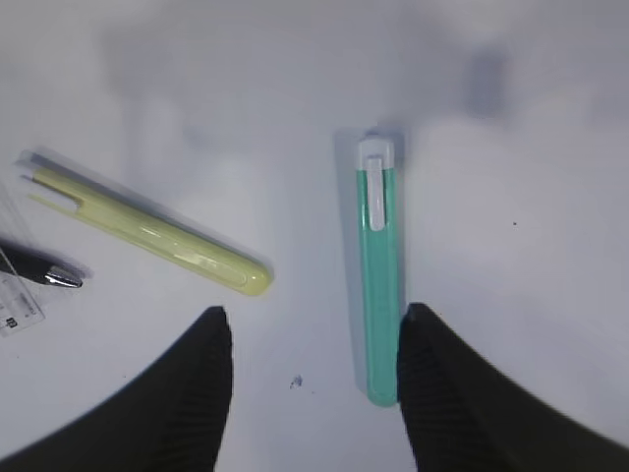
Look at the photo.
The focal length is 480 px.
Prompt: Compare the depth of the green pen at (x=378, y=285) and point (x=407, y=355); which is closer to the camera?
Response: Point (x=407, y=355).

Prompt: Tell which is farther away: point (x=523, y=140) or point (x=236, y=249).
Response: Point (x=236, y=249).

Prompt: Check whether the distance from the camera to point (x=170, y=447) is below 0.1 m.
Response: Yes.

Prompt: What's the as-the-crow-flies distance from point (x=523, y=140) to the green pen at (x=378, y=285)? [meters]
Response: 0.081 m.

Prompt: Depth to point (x=160, y=65), please. [meters]
Response: 0.204 m.

